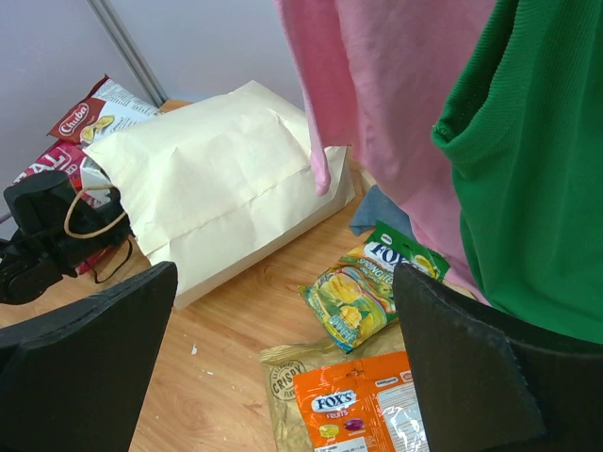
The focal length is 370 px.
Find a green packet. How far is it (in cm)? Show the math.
Position in the image: (350, 298)
Edges: (322, 323), (419, 244)
Size in pixels = sqrt((419 - 322)**2 + (323 - 244)**2) = 125 px
Real size ~ 14.9 cm
Distance from the camera = focal length * real size / size in pixels = 370 * 14.9 / 125 = 44.1 cm
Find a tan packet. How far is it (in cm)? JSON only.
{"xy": [284, 362], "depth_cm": 41.7}
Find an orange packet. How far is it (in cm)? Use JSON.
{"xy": [359, 405], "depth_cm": 34.2}
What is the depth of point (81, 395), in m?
0.085
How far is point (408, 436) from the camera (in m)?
0.313
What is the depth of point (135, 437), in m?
0.433
